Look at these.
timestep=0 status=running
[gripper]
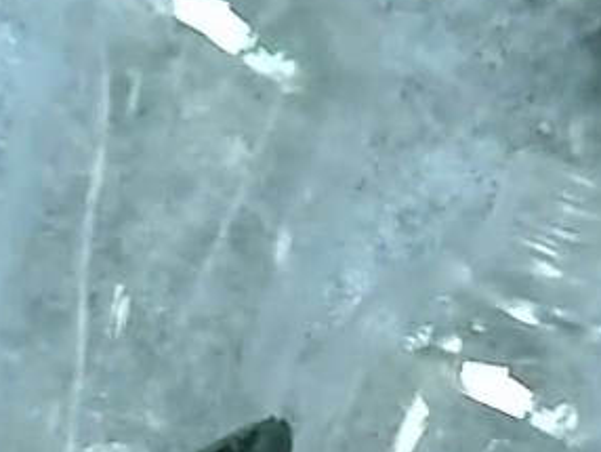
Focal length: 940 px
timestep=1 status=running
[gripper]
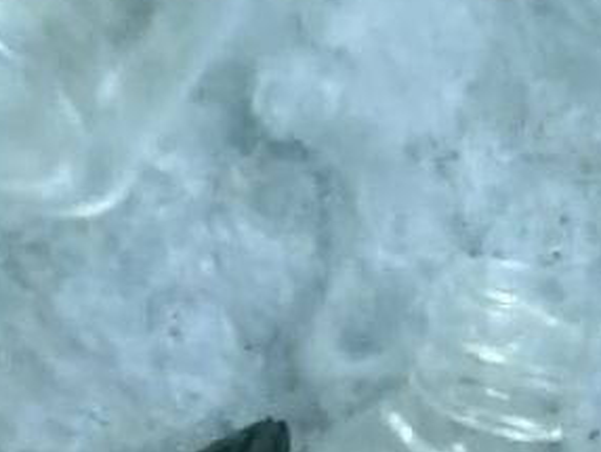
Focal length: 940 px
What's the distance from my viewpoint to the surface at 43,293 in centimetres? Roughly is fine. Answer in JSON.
{"result_cm": 12}
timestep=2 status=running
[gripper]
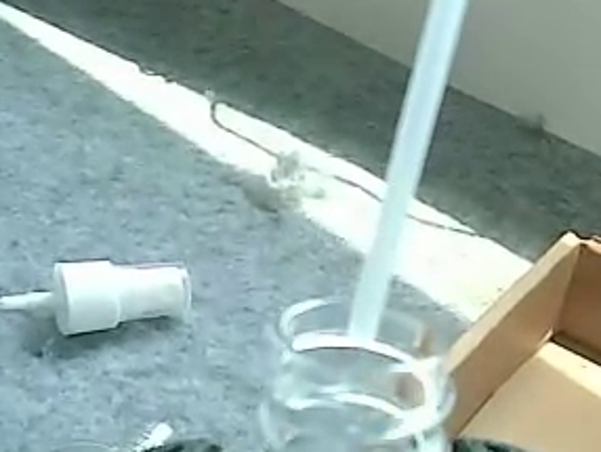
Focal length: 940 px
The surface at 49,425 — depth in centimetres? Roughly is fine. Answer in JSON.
{"result_cm": 28}
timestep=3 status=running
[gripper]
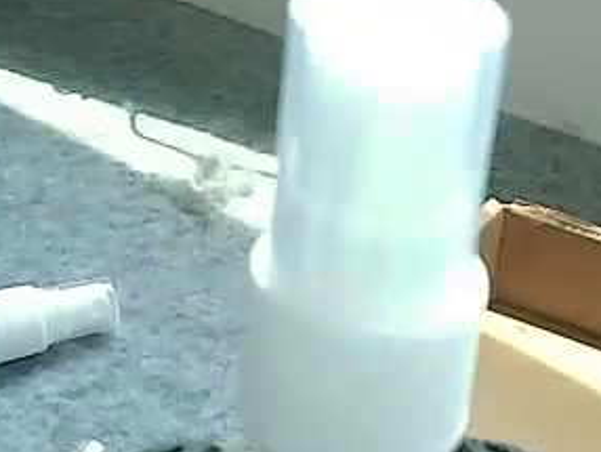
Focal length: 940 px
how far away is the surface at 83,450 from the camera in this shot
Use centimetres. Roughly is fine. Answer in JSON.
{"result_cm": 28}
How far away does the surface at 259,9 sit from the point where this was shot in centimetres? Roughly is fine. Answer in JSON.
{"result_cm": 56}
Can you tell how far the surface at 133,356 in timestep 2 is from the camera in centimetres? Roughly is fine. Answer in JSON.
{"result_cm": 30}
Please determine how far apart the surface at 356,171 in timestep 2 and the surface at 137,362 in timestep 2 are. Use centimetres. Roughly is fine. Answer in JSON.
{"result_cm": 16}
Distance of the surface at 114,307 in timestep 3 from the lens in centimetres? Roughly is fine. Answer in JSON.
{"result_cm": 32}
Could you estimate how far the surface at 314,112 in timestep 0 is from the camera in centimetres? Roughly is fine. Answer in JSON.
{"result_cm": 14}
